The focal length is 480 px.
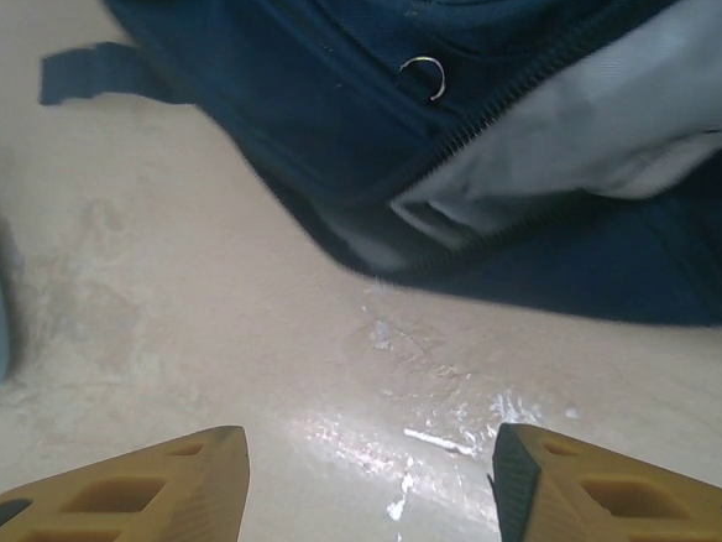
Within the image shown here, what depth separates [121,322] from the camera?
243mm

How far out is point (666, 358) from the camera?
0.461 ft

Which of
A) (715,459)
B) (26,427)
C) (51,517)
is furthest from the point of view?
(26,427)

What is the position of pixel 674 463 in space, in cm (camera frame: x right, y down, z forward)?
(9.4, 5.8, 14.0)

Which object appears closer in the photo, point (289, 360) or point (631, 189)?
point (631, 189)

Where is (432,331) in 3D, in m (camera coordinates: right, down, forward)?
(0.026, 0.022, 0.173)

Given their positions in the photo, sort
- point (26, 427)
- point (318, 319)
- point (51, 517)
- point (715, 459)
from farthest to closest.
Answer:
point (26, 427)
point (318, 319)
point (715, 459)
point (51, 517)

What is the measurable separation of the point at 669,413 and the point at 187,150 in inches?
8.43

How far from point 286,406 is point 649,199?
0.152m

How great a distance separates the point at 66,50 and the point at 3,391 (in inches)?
7.80

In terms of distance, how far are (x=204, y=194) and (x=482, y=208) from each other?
0.127m

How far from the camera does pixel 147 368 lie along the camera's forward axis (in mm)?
236

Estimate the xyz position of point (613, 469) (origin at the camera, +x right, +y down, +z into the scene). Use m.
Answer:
(0.039, 0.030, 0.072)

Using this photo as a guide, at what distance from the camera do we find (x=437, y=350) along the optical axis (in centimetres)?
17.2

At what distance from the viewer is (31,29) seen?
0.273 meters

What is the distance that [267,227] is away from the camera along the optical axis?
0.668 feet

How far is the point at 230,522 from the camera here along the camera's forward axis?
0.083m

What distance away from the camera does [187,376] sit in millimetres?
224

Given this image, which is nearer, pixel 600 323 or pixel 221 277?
pixel 600 323

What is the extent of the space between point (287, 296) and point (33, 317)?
0.561 ft

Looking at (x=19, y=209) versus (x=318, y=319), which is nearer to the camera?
(x=318, y=319)

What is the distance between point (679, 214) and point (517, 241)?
0.046 m

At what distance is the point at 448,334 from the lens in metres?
0.170
